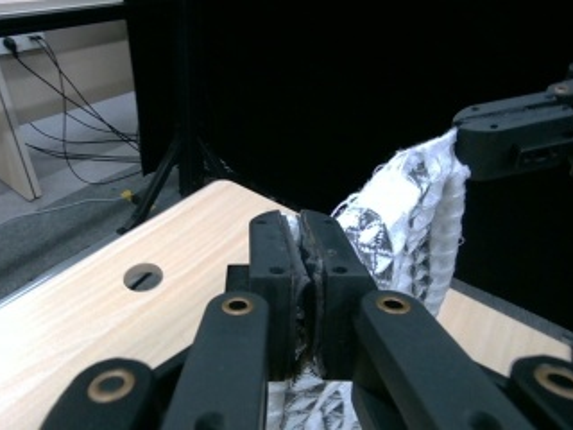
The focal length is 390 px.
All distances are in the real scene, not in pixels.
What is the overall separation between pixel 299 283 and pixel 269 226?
2.8 centimetres

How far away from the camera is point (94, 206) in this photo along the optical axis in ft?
5.113

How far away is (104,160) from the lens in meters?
1.832

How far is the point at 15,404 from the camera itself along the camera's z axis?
343 millimetres

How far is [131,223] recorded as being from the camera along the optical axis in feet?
4.728

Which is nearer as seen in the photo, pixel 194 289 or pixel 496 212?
pixel 194 289

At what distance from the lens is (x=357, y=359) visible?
7.8 centimetres

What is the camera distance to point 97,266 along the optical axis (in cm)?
49.1

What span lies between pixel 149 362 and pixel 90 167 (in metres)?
1.630

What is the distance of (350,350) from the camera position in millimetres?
81

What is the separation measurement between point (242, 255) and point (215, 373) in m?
0.487

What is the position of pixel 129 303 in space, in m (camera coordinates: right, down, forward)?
(-0.188, 0.106, 0.451)

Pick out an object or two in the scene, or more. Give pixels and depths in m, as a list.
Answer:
- cloth (407, 215): 0.121 m

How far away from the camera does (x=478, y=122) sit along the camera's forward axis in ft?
0.502

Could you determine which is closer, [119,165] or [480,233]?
[480,233]

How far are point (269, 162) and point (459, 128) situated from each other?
1.256 meters

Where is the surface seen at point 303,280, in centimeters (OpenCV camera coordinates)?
(0.4, 1.5, 8.8)

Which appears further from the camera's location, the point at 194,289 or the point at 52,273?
the point at 52,273
